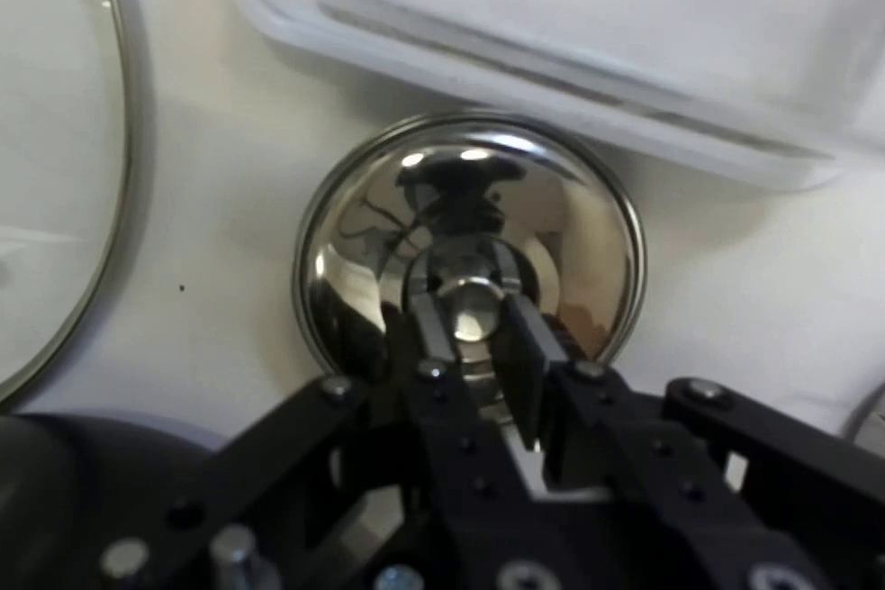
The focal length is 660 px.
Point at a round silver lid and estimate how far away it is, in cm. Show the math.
Location: (473, 208)
Edge pixels: (301, 233), (645, 258)
Apparent span = √((645 − 301)² + (258 − 233)²) = 345 px
Physical span ≈ 9.5 cm
Depth = focal length × physical span / apparent span = 660 × 9.5 / 345 = 18.2 cm
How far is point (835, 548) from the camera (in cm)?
10.1
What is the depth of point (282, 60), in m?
0.193
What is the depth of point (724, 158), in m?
0.170
